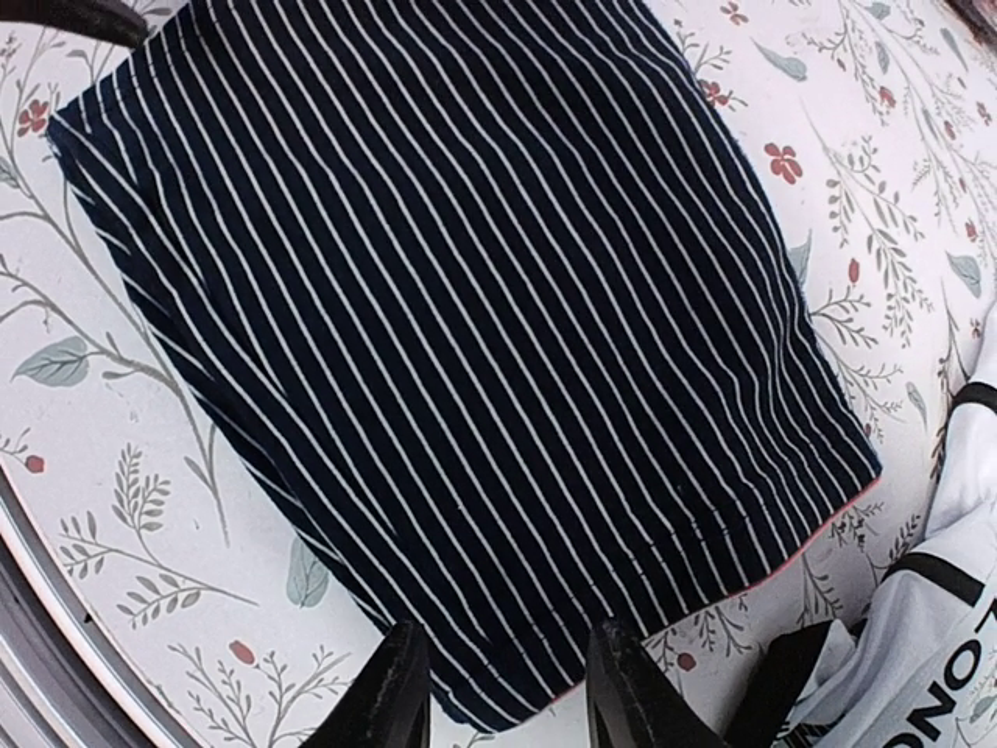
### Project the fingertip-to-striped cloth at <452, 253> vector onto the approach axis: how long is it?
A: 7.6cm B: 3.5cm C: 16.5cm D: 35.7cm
A: 7.6cm

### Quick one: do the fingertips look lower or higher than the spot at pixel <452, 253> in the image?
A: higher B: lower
B: lower

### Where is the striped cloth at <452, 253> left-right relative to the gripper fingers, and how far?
1.4cm to the left

